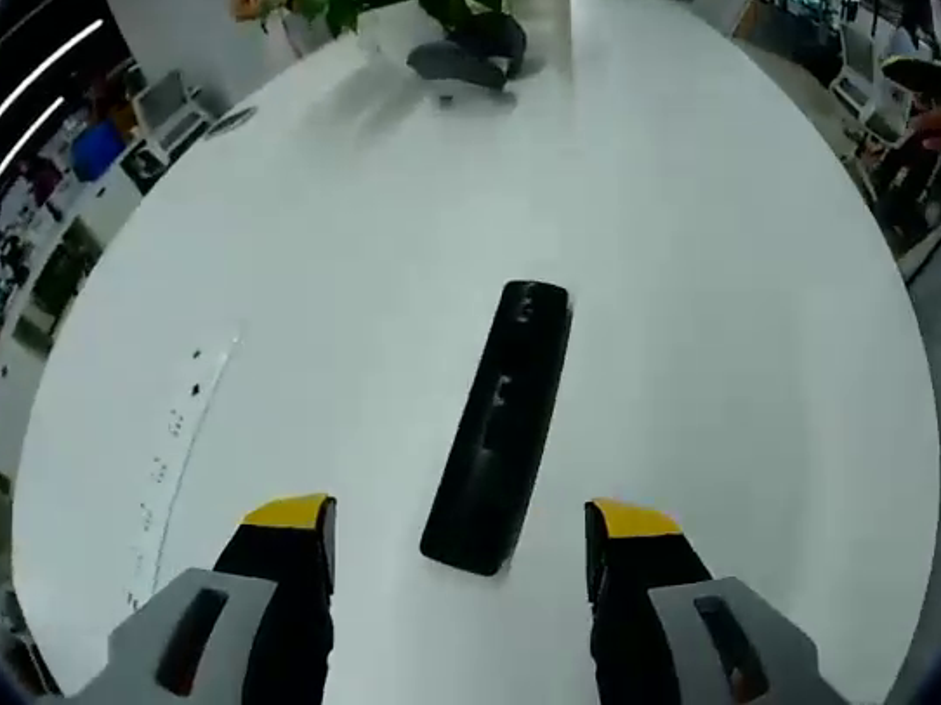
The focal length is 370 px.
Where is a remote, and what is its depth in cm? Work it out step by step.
Location: (497, 424)
Edges: (464, 413), (546, 440)
Span in the image = sqrt((546 - 464)**2 + (440 - 413)**2) = 86 px
Real span ~ 4.3 cm
Depth = focal length * real span / span in the image = 370 * 4.3 / 86 = 18.5 cm
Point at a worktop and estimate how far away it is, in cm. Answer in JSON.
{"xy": [724, 323], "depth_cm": 18.2}
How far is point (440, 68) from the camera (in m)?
0.316
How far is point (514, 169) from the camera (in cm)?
28.6
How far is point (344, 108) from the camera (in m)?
0.435
